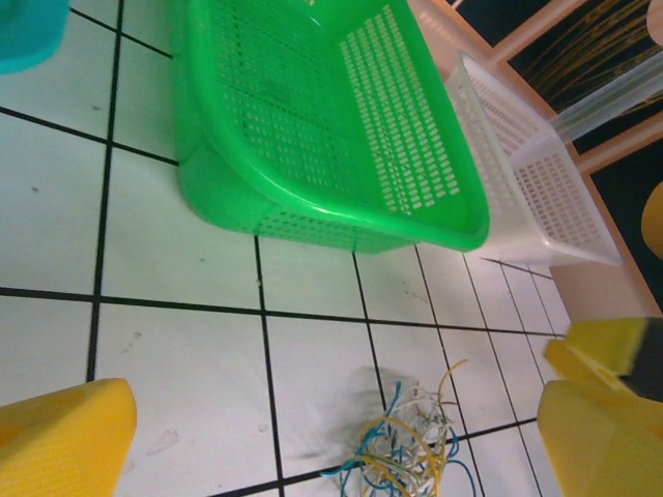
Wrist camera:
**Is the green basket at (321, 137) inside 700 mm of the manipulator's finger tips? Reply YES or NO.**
YES

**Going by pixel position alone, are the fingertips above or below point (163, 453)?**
above

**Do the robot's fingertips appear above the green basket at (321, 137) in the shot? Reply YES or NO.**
NO

